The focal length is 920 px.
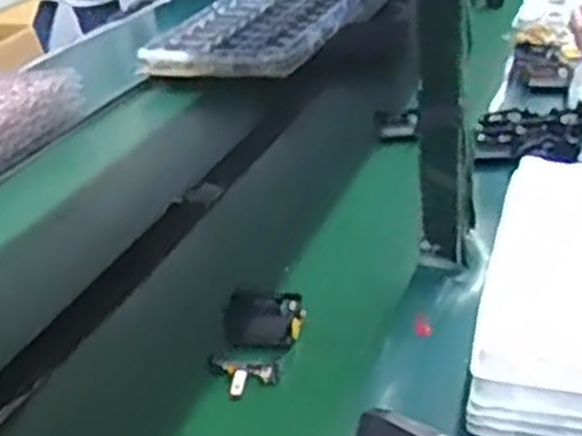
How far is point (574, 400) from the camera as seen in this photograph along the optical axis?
2.194ft

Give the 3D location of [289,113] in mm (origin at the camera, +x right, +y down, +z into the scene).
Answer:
(-4, -181, 1624)

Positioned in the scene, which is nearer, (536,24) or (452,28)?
(452,28)

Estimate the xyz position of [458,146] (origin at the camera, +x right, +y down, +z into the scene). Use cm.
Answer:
(15.6, -6.6, 87.3)

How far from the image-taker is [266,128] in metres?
1.59

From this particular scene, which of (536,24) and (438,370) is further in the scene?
(536,24)

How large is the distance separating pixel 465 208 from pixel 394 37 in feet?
3.13

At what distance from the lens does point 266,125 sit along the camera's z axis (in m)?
1.60

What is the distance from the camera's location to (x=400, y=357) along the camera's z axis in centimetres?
81.4

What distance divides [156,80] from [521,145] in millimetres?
703

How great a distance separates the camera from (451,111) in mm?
858

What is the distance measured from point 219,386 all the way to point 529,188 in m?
0.45

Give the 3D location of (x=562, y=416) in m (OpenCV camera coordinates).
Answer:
(0.198, 0.146, 0.676)

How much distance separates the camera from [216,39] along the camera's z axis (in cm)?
172.9

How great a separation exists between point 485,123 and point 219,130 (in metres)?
0.50

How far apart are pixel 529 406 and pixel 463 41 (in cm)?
32.9

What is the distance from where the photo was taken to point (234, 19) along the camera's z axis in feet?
6.03

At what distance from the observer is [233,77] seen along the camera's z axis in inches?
63.34

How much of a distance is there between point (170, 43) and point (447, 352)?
1.08m

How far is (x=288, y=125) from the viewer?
161.9 centimetres
